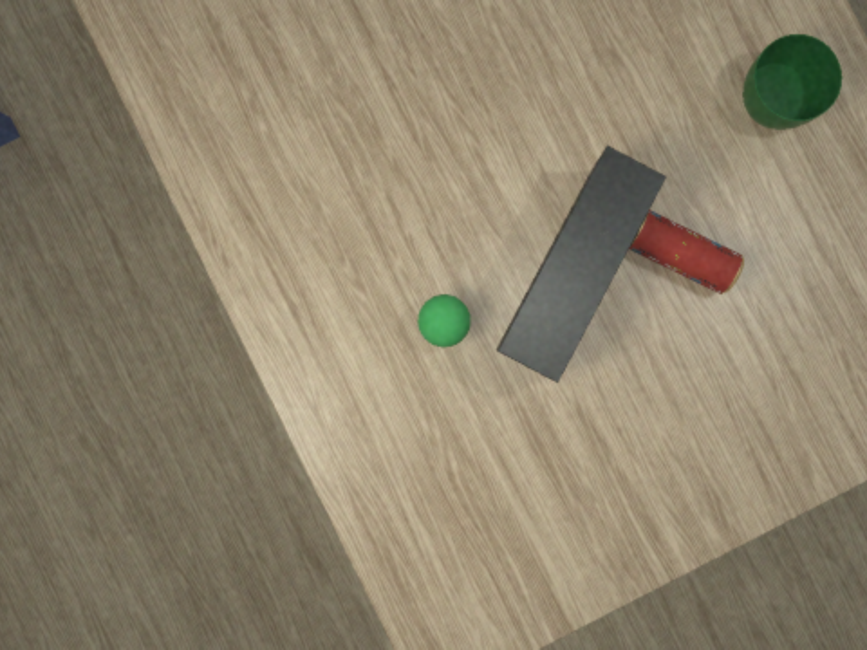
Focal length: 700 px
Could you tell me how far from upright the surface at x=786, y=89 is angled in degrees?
90 deg

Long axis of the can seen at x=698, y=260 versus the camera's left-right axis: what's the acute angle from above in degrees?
26 deg

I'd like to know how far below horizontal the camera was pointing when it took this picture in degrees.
86 deg

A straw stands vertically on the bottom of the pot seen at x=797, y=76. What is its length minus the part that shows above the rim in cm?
6 centimetres

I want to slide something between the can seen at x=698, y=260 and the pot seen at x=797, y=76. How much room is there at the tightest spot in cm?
15 centimetres

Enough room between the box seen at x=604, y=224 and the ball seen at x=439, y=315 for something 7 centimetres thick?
no

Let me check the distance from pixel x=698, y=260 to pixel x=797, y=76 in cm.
28 centimetres

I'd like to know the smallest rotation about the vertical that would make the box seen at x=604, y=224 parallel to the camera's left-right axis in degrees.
62 deg

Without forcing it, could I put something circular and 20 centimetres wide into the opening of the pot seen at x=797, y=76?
no

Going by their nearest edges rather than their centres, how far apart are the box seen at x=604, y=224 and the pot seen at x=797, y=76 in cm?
16 centimetres

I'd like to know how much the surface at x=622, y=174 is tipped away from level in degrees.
0 deg

